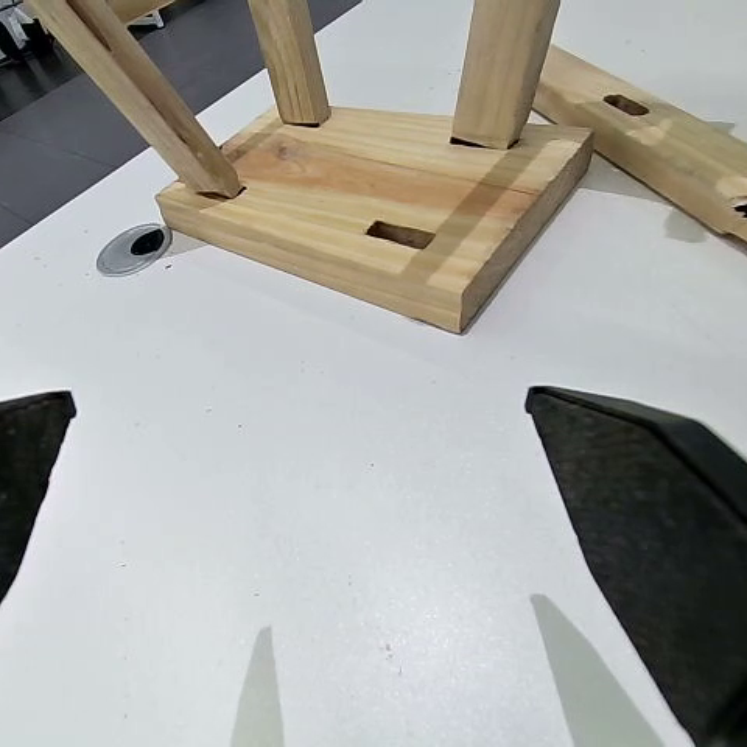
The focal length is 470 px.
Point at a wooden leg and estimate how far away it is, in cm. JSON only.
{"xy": [511, 30], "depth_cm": 22.3}
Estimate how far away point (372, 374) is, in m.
0.225
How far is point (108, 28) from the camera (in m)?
0.235
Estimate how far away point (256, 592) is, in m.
0.176
